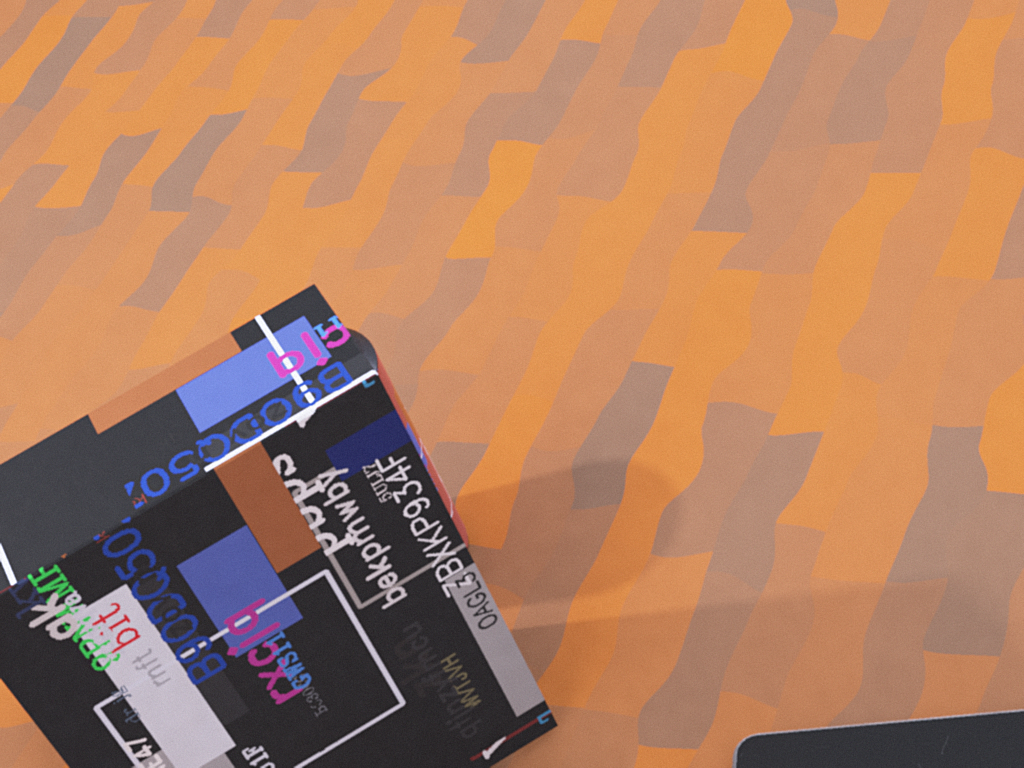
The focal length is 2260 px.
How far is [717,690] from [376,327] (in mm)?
308

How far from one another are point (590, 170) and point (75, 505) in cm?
45.0

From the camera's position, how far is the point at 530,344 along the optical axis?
1.075 metres

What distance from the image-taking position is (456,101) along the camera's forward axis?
1.233 meters

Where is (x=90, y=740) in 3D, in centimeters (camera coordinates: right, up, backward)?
(-15.0, -12.7, -80.7)

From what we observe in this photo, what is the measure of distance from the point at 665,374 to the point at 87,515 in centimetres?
34.3

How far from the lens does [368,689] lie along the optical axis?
0.851 meters

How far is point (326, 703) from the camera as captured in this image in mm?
846

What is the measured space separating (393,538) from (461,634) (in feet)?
0.202

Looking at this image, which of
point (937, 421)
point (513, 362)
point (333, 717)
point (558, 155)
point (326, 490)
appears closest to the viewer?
point (326, 490)

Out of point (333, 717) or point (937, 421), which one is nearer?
point (333, 717)

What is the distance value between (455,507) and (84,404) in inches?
9.48

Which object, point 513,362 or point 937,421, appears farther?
point 513,362

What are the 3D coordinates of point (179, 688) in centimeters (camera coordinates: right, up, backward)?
(-11.9, -10.9, -81.1)

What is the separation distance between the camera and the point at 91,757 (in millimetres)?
811

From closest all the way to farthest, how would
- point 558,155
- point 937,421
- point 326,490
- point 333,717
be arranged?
1. point 326,490
2. point 333,717
3. point 937,421
4. point 558,155

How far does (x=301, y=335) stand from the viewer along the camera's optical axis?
79.9cm

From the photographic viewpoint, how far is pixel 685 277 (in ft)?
3.519

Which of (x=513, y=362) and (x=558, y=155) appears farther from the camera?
(x=558, y=155)

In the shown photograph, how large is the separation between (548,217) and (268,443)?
39.7 centimetres

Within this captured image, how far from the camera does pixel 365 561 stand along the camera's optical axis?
0.816 m

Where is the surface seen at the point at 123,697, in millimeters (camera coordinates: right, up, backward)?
(-138, -111, -802)

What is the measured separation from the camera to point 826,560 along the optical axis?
3.032ft
